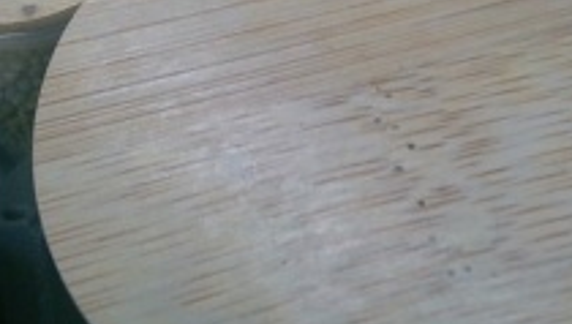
Q1. please estimate depth for pixel column 516, row 134
A1. approx. 0.057 meters

Q2. please estimate depth for pixel column 309, row 72
A2. approx. 0.059 meters

Q3. please estimate depth for pixel column 12, row 55
A3. approx. 0.140 meters

Q4. please estimate depth for pixel column 25, row 61
A4. approx. 0.143 meters

Q5. please estimate depth for pixel column 369, row 63
A5. approx. 0.059 meters

